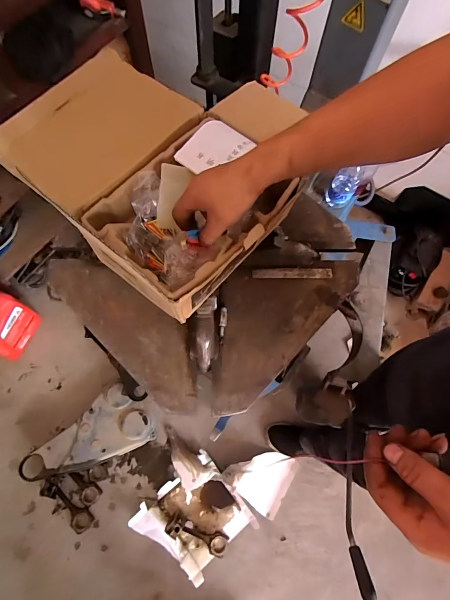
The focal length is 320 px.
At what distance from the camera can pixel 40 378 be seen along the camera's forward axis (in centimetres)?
122.8

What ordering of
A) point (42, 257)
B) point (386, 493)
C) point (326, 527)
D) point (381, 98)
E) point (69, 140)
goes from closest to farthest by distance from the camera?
point (386, 493), point (381, 98), point (69, 140), point (326, 527), point (42, 257)

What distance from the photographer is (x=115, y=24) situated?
3.342 feet

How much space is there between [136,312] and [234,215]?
0.957 feet

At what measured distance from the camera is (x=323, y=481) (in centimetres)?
110.6

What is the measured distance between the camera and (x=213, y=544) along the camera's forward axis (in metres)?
1.031

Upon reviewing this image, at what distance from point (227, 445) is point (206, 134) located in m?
1.025

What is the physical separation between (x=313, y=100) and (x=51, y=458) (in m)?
1.312

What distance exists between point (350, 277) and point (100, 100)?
571 mm

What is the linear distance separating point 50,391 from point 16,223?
671 millimetres

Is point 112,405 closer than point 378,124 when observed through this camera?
No

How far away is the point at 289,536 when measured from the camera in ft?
3.409

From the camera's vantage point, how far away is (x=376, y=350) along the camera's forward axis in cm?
94.8

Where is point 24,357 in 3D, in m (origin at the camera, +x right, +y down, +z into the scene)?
(-0.797, 0.230, 1.251)

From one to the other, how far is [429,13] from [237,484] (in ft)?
4.972

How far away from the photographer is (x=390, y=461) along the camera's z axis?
0.272m

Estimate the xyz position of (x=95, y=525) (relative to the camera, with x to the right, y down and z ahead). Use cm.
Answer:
(-43.6, 75.8, 105.9)

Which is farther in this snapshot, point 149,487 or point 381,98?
point 149,487

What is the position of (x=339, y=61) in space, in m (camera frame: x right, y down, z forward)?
(0.250, -0.523, 0.690)

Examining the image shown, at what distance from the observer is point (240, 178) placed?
14.11 inches

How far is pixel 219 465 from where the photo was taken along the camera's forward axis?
1.095 m

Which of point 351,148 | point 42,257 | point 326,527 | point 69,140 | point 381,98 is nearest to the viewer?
point 381,98
